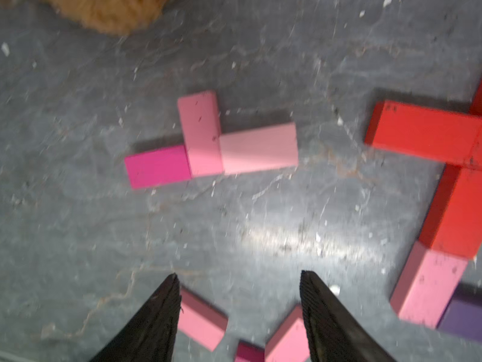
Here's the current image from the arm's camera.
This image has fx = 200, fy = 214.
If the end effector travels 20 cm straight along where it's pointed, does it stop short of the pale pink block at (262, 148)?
No
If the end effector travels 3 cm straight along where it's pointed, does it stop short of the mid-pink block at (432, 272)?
Yes
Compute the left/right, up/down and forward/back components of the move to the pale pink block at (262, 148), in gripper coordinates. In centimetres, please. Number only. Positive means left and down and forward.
-1.7, -3.3, 8.6
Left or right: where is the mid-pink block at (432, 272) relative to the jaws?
right
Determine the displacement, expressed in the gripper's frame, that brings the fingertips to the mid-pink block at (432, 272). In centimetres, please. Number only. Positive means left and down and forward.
-14.6, 4.3, 4.2
